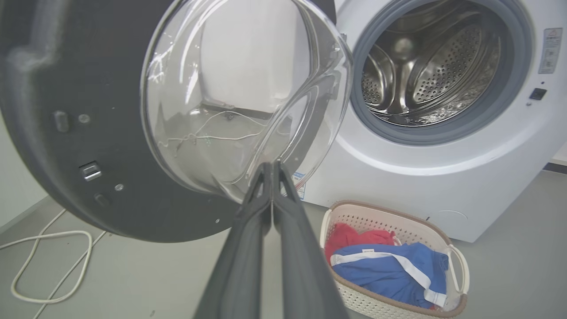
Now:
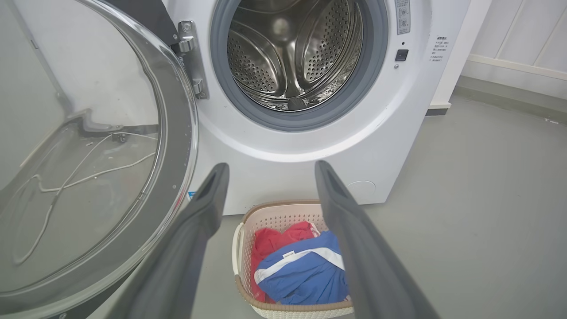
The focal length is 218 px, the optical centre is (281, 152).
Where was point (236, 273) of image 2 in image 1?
[322, 247]
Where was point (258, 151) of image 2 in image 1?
[359, 153]
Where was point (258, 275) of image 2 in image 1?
[335, 258]
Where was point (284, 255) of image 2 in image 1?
[363, 250]
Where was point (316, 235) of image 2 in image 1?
[397, 244]
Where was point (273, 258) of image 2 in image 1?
[351, 250]
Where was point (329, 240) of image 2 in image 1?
[409, 252]
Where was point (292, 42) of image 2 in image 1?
[410, 62]
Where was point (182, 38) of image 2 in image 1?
[333, 46]
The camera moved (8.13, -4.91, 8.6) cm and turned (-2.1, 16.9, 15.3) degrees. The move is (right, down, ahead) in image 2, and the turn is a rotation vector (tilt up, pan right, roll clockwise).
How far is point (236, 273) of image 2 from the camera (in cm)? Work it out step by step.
In image 1: (322, 247)
Lens distortion: small
Without the rotation = (322, 247) rotated by (2.1, -16.9, -15.3) degrees = (279, 230)
Shift in x = 279 − 236 = 43 px
Pixels from centre = 279 − 281 = -2 px
Depth = (focal length × move right − pixels from centre × move ahead) ÷ shift = (218 × 8.13 − (-2) × 8.6) ÷ 43 = (1772.34 − (-17.2)) ÷ 43 = 1789.54 ÷ 43 = 41.6 cm
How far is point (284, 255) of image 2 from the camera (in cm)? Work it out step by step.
In image 1: (363, 250)
Lens distortion: small
Without the rotation = (363, 250) rotated by (2.1, -16.9, -15.3) degrees = (315, 219)
Shift in y = 219 − 255 = -36 px
Pixels from centre = 219 − 152 = 67 px
Depth = (focal length × move down − pixels from centre × move ahead) ÷ shift = (218 × (-4.91) − 67 × 8.6) ÷ (-36) = (-1070.38 − 576.2) ÷ (-36) = -1646.58 ÷ (-36) = 45.7 cm
